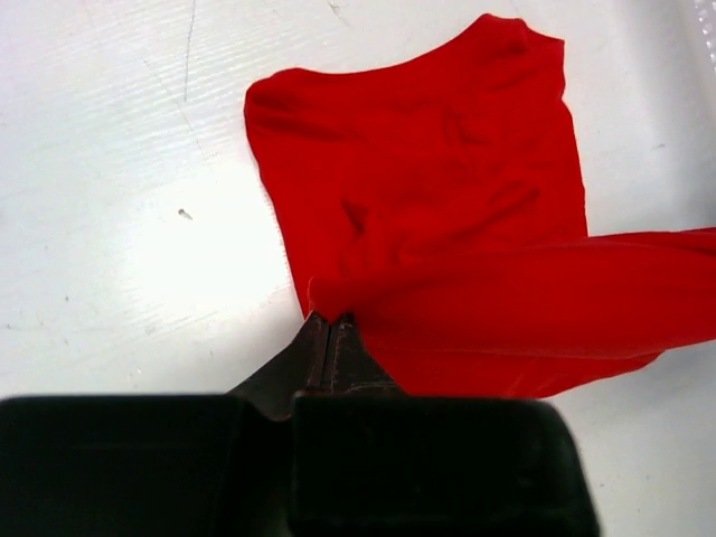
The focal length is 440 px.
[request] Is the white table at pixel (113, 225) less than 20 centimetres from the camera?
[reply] No
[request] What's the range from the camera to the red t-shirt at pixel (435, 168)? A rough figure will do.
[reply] 30 centimetres
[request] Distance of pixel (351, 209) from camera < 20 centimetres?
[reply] No
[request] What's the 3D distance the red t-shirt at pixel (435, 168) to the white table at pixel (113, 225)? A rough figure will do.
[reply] 21 centimetres
